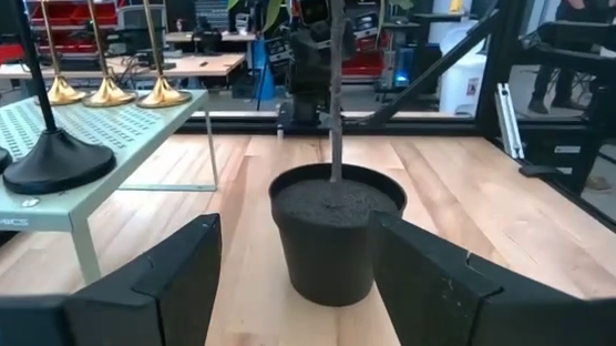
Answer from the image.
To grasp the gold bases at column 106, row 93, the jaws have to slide left.
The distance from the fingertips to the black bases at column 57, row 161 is 0.184 meters.
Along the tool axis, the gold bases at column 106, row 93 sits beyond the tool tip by 0.337 meters.
